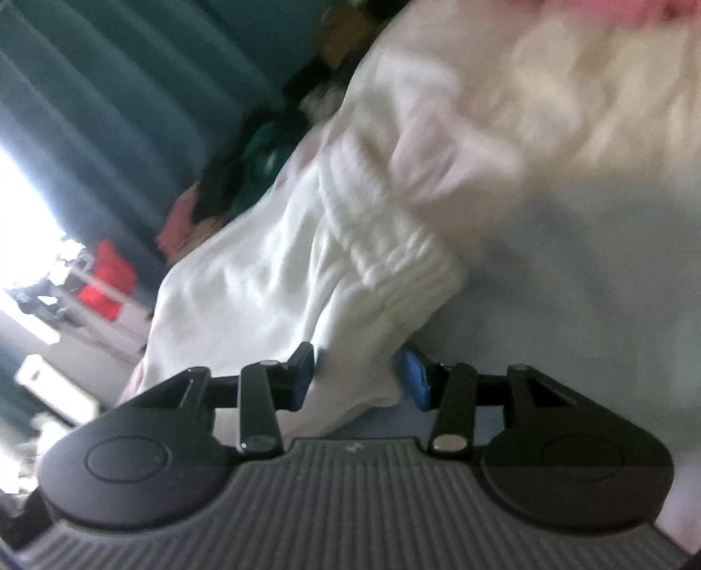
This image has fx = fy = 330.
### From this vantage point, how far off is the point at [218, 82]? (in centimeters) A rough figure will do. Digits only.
120

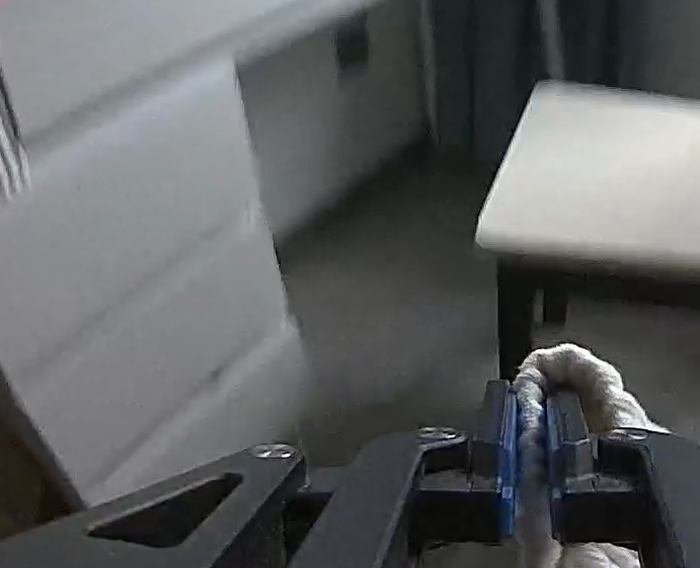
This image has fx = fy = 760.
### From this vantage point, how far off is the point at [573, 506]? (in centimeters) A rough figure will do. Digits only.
9

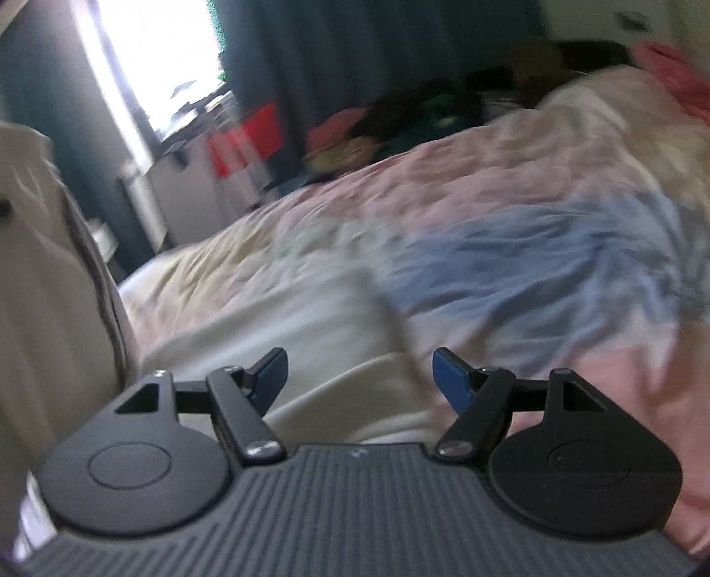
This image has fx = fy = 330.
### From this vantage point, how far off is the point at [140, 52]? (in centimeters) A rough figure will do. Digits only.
110

